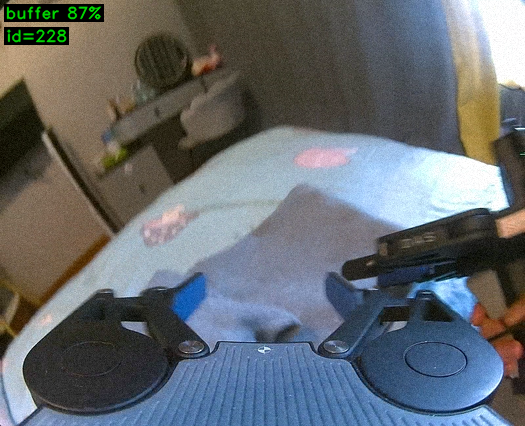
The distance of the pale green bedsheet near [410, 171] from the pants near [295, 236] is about 27 cm.
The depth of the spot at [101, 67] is 118 cm.
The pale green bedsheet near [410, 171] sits 41 cm from the camera.
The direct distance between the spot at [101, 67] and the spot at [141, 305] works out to 187 cm.
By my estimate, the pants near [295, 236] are 34 cm from the camera.
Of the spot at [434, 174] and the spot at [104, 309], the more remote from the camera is the spot at [434, 174].
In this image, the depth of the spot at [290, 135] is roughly 70 cm.
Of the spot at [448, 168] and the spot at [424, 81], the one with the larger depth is the spot at [424, 81].
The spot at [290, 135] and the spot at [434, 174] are 44 cm apart.
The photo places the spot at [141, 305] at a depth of 8 cm.
